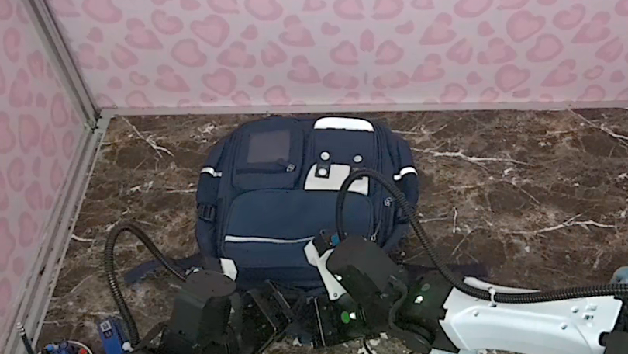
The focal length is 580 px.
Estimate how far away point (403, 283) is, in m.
0.679
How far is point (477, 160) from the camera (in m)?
1.150
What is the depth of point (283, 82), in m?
1.219
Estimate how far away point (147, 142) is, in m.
1.181
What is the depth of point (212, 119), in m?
1.223
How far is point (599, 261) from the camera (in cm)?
99.5
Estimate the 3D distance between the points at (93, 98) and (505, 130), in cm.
87.5
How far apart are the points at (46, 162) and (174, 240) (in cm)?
31.3
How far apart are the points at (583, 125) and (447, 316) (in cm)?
75.5
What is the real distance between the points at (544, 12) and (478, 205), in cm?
38.6
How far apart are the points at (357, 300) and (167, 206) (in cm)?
52.5
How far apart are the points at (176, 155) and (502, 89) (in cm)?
69.8
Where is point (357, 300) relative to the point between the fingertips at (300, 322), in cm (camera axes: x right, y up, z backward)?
7.8, 7.0, 15.2
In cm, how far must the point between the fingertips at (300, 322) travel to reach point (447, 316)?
30.0
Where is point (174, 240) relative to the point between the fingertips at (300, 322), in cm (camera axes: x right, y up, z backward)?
-23.8, 9.2, -19.4
